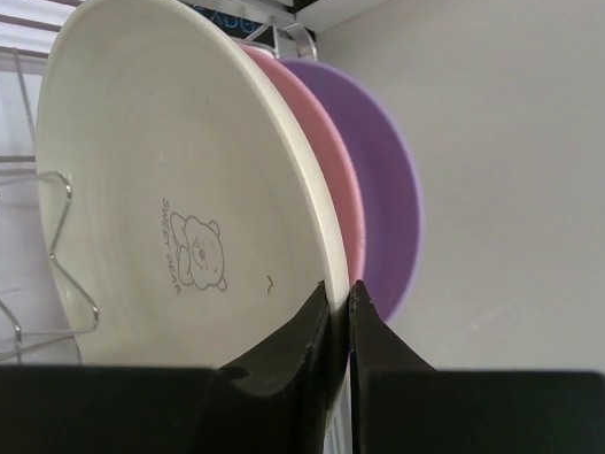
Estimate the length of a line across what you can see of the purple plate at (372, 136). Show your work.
Actual size: about 13.3 cm
Edges: (330, 67), (411, 282)
Apparent size = sqrt((411 - 330)^2 + (282 - 67)^2) = 230 px
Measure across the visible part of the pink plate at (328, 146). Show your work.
Actual size: about 9.9 cm
Edges: (277, 61), (365, 252)
Apparent size = sqrt((365 - 277)^2 + (252 - 61)^2) = 210 px
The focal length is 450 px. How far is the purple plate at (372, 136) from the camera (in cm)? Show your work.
Distance = focal length * actual size / apparent size = 450 * 13.3 / 230 = 26.0 cm
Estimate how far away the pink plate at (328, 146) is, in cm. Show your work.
Distance = focal length * actual size / apparent size = 450 * 9.9 / 210 = 21.2 cm
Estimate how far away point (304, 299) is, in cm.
15.8
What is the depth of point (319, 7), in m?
0.48
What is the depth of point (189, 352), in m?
0.21
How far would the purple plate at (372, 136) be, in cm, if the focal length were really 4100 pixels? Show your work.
Distance = focal length * actual size / apparent size = 4100 * 13.3 / 230 = 237.1 cm
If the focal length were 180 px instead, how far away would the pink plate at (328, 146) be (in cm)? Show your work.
Distance = focal length * actual size / apparent size = 180 * 9.9 / 210 = 8.5 cm
